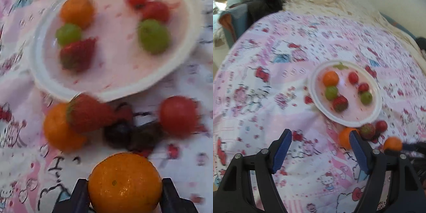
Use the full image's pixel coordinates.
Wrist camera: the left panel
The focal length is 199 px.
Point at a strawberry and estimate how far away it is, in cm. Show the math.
Location: (87, 112)
Edges: (67, 121), (107, 104)
Span in the image = sqrt((107 - 67)^2 + (121 - 104)^2) = 43 px
True span: about 3.3 cm
Distance from the camera = focal length * true span / span in the image = 199 * 3.3 / 43 = 15.3 cm
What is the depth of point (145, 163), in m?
0.109
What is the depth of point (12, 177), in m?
0.190
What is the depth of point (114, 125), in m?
0.162
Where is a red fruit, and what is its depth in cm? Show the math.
Location: (179, 115)
Edges: (177, 95), (181, 138)
Span in the image = sqrt((181 - 177)^2 + (138 - 95)^2) = 43 px
True span: about 3.2 cm
Distance from the camera = focal length * true span / span in the image = 199 * 3.2 / 43 = 14.8 cm
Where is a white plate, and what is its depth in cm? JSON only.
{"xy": [184, 48], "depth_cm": 15.1}
